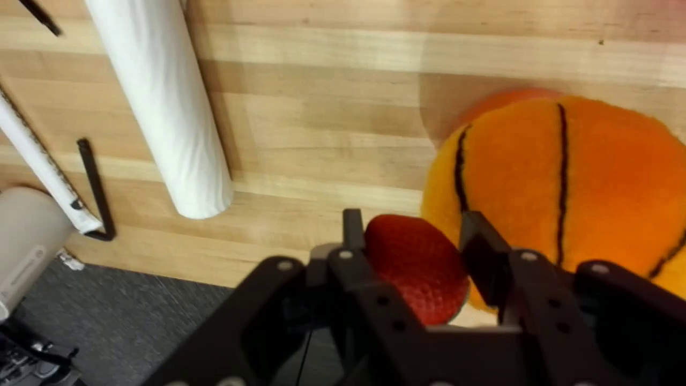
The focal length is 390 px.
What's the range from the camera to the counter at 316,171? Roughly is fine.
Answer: 14 inches
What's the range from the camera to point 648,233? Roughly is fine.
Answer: 6 inches
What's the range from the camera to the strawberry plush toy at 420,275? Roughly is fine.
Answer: 6 inches
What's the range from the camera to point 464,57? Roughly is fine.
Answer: 10 inches
